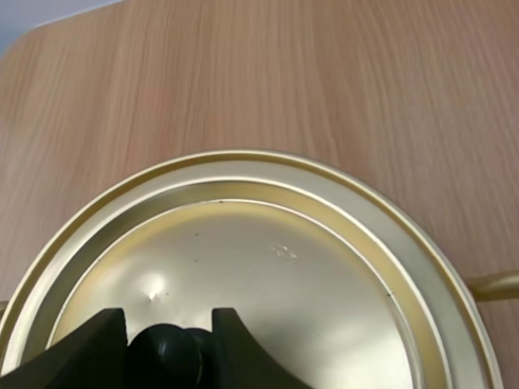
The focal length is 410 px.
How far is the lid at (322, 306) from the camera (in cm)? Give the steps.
Real span: about 16.0 cm
Endpoints: (46, 247), (488, 342)
Span in the image = sqrt((488 - 46)^2 + (342 - 247)^2) = 452 px
Depth = focal length * real span / span in the image = 410 * 16.0 / 452 = 14.5 cm
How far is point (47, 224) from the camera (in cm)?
28.5
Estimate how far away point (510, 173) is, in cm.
19.4
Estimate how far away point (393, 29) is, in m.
0.250
